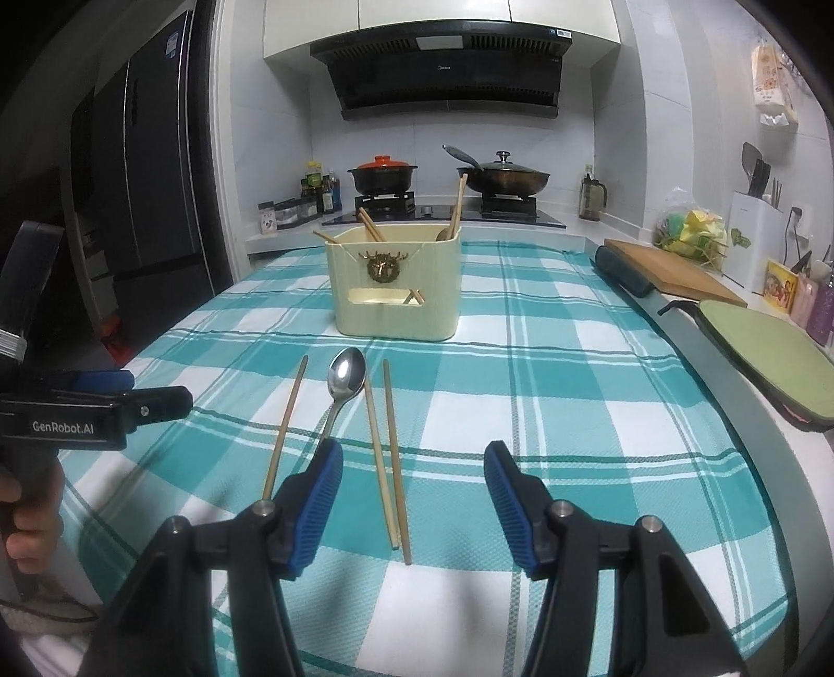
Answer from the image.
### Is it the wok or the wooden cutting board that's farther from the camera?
The wok

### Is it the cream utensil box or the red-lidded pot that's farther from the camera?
The red-lidded pot

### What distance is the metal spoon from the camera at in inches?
12.1 inches

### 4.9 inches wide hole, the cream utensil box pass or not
No

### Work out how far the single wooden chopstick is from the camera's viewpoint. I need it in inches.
10.8 inches

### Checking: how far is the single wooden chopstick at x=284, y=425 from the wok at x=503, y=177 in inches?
36.2 inches

